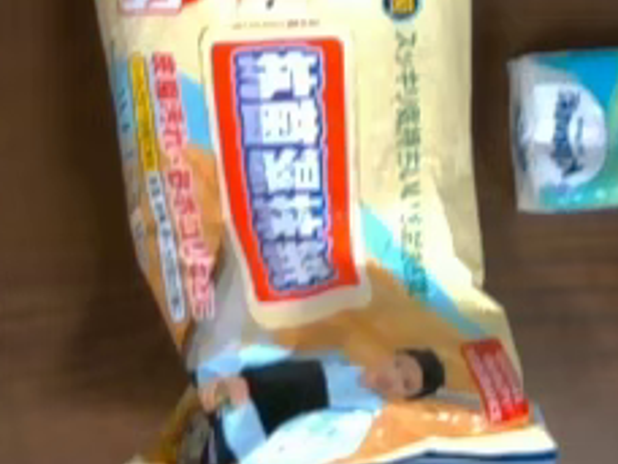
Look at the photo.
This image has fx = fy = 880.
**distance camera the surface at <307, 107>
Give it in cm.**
27.8

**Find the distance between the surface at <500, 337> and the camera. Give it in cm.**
29.2

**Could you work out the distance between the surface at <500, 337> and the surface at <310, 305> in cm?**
6.6

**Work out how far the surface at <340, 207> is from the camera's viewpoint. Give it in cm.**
28.2

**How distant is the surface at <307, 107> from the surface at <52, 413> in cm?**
13.5

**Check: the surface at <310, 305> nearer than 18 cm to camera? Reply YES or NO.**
NO

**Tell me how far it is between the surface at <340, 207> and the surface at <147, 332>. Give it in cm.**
8.1

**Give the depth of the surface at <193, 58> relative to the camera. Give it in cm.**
27.2

